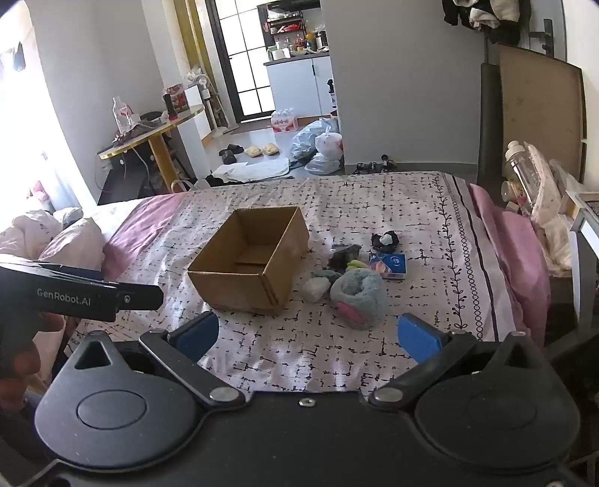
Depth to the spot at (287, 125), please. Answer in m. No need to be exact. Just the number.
2.6
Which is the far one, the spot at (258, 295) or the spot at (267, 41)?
spot at (267, 41)
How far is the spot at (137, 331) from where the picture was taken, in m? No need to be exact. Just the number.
0.5
